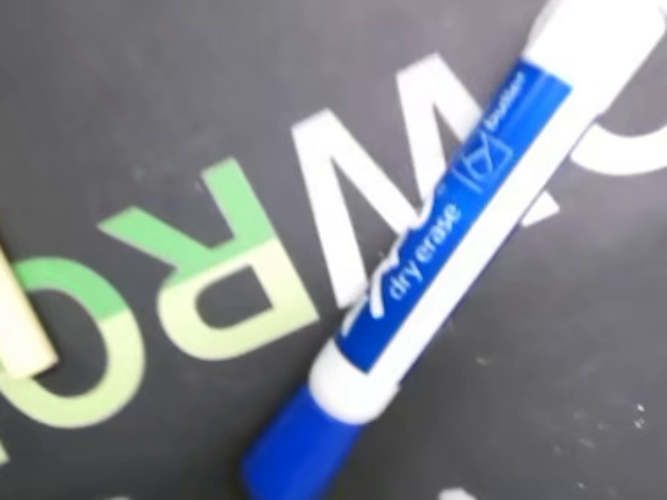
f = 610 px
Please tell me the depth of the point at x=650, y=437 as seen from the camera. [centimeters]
Close to 12.5 cm.
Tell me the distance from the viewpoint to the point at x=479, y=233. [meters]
I'd estimate 0.104 m.
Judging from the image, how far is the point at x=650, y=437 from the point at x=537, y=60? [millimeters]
roughly 83 mm
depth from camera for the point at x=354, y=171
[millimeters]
Depth: 123 mm.
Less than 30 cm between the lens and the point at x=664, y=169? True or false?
true
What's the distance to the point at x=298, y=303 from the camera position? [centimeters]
Roughly 13.2 cm.
